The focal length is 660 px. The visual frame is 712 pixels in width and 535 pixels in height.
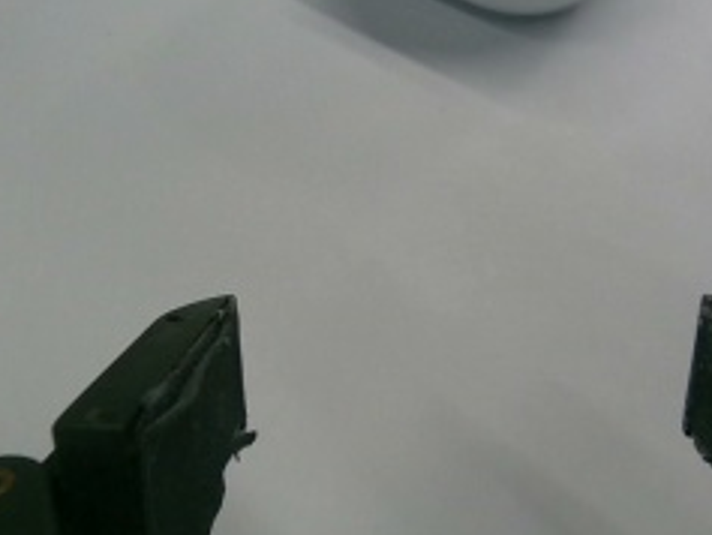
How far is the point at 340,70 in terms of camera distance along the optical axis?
0.805 feet

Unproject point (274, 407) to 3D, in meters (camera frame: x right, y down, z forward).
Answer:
(-0.021, 0.038, 0.177)

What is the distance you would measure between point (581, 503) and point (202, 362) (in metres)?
0.109

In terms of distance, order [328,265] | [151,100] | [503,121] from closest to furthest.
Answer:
[328,265] → [503,121] → [151,100]

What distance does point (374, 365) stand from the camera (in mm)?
178

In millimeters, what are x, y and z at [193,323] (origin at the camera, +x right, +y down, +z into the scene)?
(-21, 8, 89)

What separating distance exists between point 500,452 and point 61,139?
19.1cm

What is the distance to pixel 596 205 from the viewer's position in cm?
19.5

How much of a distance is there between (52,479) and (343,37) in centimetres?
21.8

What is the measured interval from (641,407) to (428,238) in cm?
7.7

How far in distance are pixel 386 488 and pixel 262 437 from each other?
3.6 centimetres

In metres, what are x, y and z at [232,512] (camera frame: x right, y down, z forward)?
(-0.030, 0.061, 0.163)

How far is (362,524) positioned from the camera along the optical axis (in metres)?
0.156

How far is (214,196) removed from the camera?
0.725 feet

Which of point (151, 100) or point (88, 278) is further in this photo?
point (151, 100)

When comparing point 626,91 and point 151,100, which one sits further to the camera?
point 151,100

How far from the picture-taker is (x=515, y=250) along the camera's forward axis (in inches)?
7.50

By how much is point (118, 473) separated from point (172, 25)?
0.807ft

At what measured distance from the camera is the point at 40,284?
212mm

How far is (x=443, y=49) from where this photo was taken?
24.3cm

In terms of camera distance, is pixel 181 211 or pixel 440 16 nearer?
pixel 181 211

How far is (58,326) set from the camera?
0.664 ft

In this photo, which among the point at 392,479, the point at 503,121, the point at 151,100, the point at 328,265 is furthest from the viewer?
the point at 151,100
